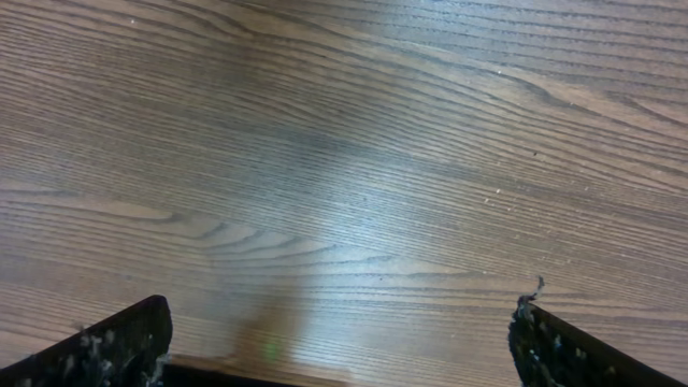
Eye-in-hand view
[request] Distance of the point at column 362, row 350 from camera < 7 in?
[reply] No.
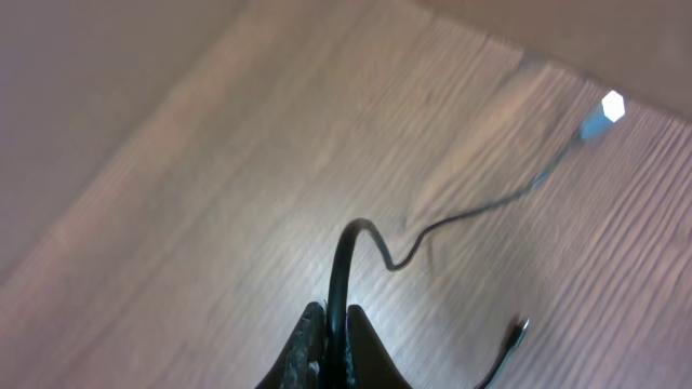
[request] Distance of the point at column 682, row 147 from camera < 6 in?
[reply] No.
